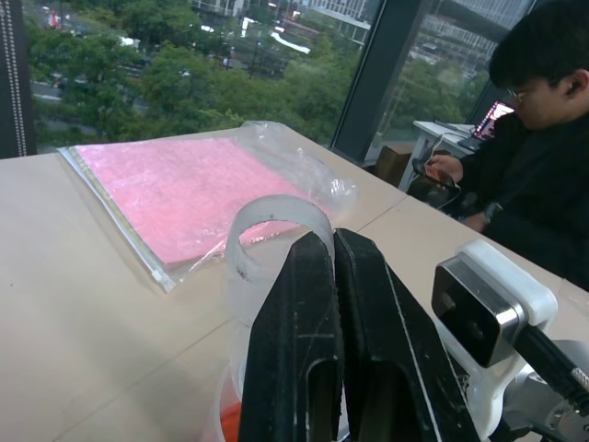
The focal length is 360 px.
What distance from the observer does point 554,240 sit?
2.763ft

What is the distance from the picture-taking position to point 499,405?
0.190 m

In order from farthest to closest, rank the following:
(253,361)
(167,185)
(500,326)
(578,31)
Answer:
1. (578,31)
2. (167,185)
3. (500,326)
4. (253,361)

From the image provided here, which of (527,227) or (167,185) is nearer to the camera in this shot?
(167,185)

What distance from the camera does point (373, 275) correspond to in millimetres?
73

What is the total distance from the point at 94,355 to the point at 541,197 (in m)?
0.969

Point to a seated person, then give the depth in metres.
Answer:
[534, 157], 0.874 metres

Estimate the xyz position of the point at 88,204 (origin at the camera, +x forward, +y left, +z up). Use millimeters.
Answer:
(436, 251, 22)

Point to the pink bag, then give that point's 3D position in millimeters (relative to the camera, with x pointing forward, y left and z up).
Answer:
(185, 189), at (482, 146, 45)

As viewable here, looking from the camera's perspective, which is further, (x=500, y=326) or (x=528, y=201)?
(x=528, y=201)

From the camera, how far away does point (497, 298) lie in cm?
15.5

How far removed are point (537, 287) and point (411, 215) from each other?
58.5 cm

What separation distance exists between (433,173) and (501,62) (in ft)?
1.065

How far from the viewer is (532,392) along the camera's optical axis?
0.226 m

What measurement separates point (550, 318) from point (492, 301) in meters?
0.023

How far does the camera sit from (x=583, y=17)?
767 mm

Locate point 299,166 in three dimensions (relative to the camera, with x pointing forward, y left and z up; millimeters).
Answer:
(635, -9, 100)

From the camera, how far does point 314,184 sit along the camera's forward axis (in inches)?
24.01

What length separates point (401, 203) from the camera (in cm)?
75.2
